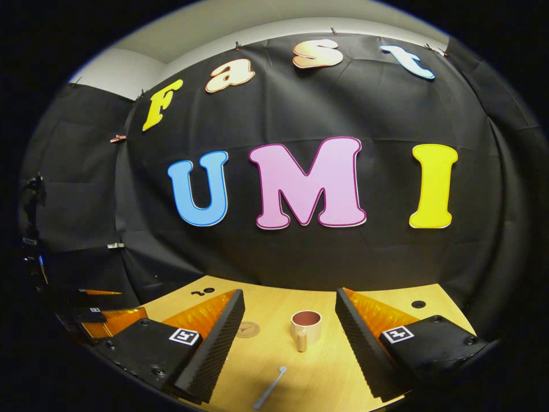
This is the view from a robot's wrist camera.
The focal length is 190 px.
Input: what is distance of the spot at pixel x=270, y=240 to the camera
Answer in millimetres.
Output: Approximately 644 mm.
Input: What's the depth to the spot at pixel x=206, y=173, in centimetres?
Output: Approximately 65.7 cm.
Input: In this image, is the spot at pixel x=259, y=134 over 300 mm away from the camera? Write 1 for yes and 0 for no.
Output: 1
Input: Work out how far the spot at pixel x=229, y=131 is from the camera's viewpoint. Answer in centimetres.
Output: Approximately 60.9 cm.
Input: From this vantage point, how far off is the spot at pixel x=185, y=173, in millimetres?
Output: Approximately 676 mm.
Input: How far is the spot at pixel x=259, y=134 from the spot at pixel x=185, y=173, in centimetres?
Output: Approximately 34.8 cm.
